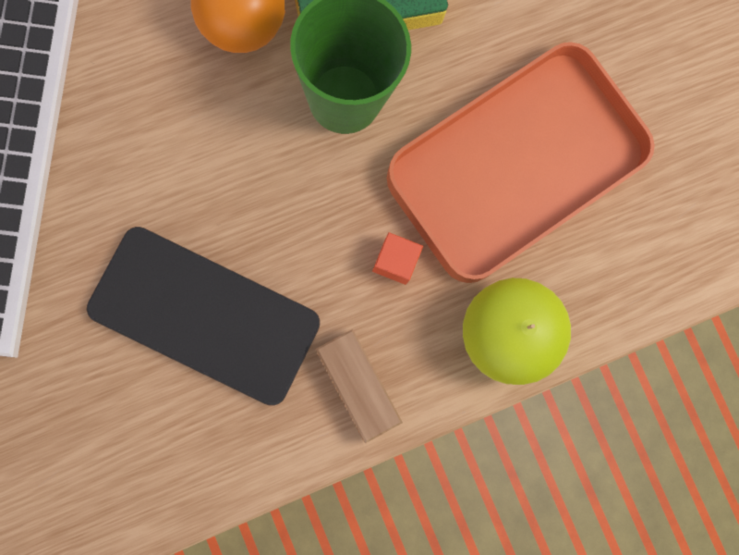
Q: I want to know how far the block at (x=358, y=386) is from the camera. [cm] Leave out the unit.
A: 58.1
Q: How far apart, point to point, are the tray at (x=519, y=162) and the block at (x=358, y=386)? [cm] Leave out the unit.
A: 20.7
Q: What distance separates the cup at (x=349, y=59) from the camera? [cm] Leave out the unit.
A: 62.1
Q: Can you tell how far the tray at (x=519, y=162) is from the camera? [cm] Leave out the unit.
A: 63.1
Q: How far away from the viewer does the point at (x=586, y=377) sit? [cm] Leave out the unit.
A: 150.8
